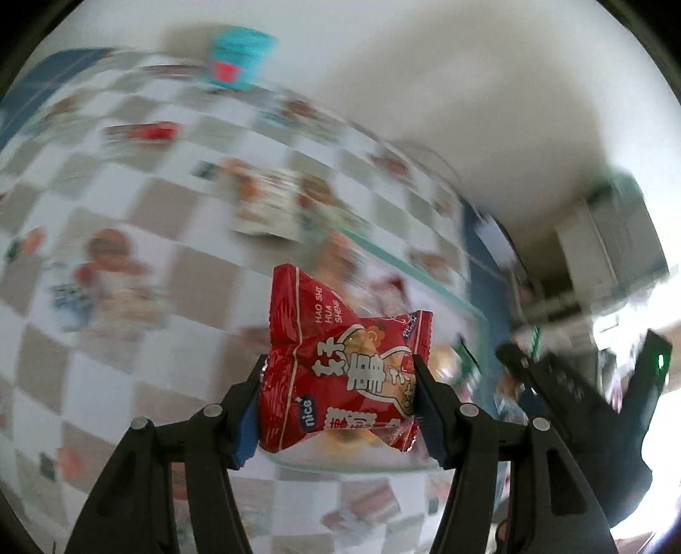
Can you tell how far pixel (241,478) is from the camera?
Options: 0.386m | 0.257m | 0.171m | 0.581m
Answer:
0.171m
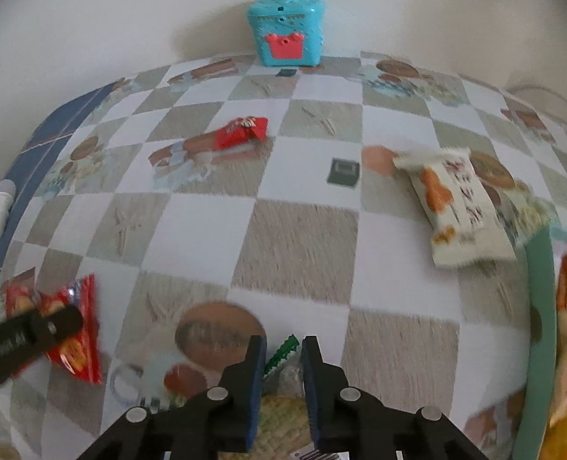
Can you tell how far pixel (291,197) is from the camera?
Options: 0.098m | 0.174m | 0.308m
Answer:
0.174m
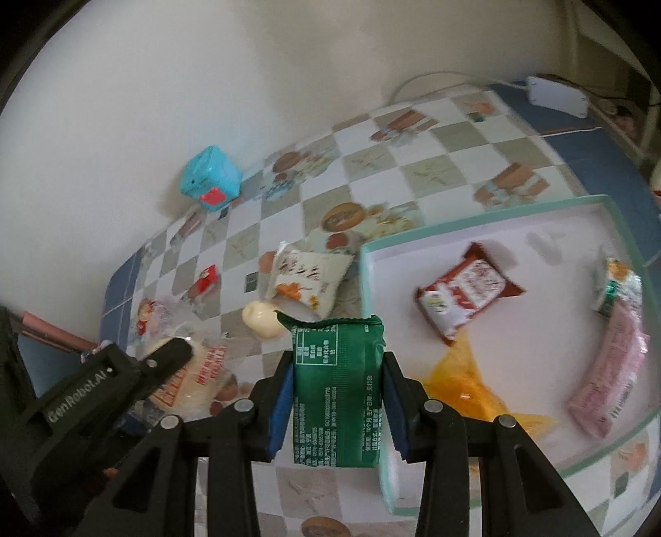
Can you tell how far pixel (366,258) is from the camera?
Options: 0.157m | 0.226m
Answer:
0.226m
